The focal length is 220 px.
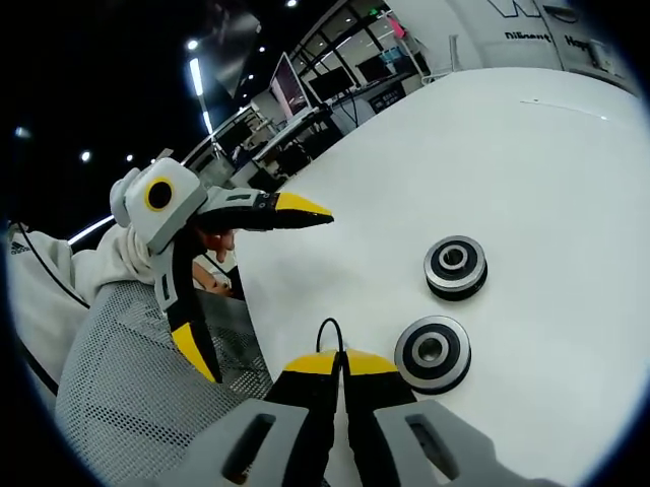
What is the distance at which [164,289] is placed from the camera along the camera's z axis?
13.3 cm

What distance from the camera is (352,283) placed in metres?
0.185

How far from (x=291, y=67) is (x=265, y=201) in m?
0.640

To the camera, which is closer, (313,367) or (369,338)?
(313,367)

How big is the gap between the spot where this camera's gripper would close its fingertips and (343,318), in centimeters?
4.0

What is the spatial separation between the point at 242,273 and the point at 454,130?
16.37 inches

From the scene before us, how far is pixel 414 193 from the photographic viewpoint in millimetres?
219

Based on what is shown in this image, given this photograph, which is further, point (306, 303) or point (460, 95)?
point (460, 95)

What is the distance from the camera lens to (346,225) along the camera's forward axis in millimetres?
249

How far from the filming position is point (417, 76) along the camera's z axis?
165.4 centimetres

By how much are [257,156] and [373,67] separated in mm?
2991

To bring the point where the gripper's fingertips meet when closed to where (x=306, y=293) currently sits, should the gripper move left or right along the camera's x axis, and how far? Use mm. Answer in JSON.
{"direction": "left", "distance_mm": 32}

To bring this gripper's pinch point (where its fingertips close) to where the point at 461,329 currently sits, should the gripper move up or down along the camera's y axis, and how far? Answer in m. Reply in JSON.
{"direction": "up", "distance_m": 0.020}

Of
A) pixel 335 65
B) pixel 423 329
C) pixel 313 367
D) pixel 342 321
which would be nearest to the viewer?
pixel 313 367

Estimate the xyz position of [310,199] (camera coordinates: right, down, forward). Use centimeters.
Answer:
(-4.3, -8.8, 36.9)

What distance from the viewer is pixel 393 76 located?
1683 millimetres

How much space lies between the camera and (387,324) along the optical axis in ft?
0.460

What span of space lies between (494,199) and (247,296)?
0.308 meters

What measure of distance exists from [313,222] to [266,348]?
0.422 feet

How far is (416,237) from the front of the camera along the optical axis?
0.177 m

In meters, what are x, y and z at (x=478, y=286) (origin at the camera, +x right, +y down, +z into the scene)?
(0.088, 0.023, 0.110)

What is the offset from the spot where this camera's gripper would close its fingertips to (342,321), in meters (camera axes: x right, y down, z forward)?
(0.002, -0.005, 0.038)

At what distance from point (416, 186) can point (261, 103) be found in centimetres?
510.2

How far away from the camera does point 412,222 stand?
0.192 m

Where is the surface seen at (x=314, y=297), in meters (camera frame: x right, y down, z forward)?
(-0.019, 0.045, 0.199)

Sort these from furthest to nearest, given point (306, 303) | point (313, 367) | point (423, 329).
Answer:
point (306, 303) → point (423, 329) → point (313, 367)
